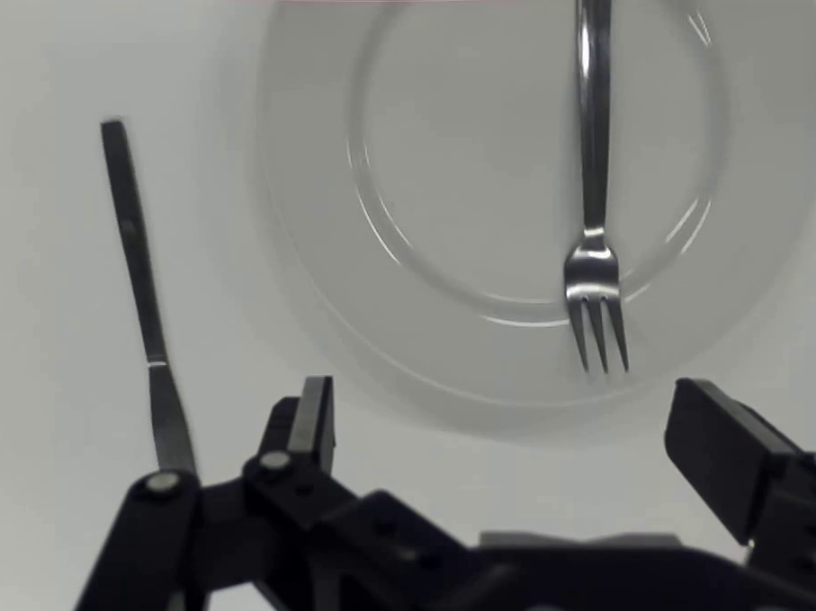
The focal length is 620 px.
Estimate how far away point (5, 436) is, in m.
0.300
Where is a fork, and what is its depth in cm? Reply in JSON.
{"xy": [591, 261], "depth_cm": 29.8}
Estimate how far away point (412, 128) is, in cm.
28.9
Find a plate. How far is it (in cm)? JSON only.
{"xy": [416, 118], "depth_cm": 28.8}
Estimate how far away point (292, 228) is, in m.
0.288
